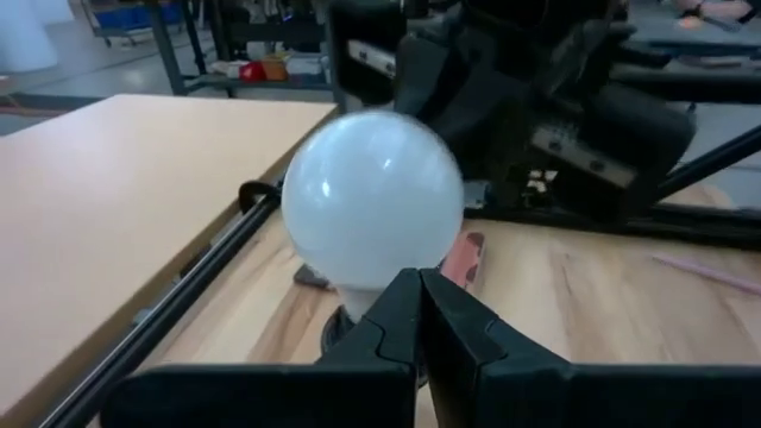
Looking at this frame, how far are the fingertips from the lightbulb near <373, 196> in centimeters? -> 3.0 cm.
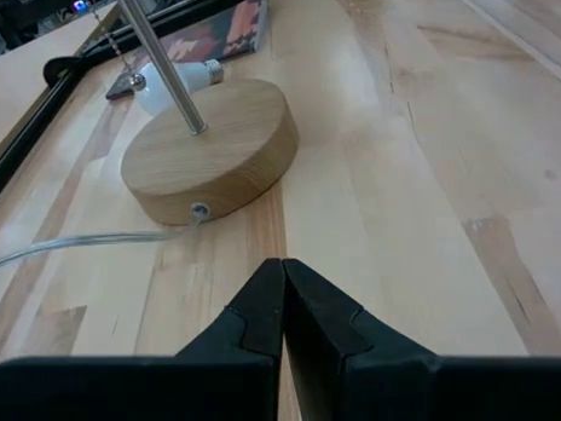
Looking at this frame, how far are the fingertips from the bulb near <198, 74> in centimeters? -> 34.5 cm.
